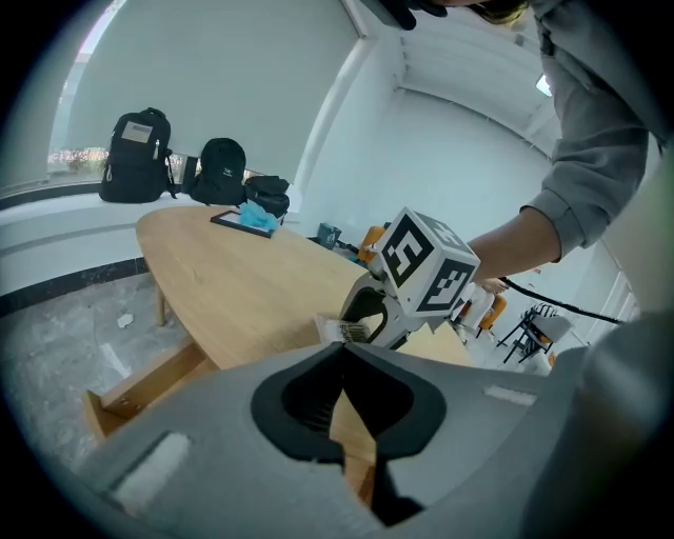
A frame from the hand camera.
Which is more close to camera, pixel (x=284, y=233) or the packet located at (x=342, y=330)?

The packet located at (x=342, y=330).

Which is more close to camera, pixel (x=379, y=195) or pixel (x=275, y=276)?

Pixel (x=275, y=276).

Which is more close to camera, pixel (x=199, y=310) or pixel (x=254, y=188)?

Pixel (x=199, y=310).

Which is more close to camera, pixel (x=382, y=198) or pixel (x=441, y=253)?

Pixel (x=441, y=253).

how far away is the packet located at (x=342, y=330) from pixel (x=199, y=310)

0.199 m.

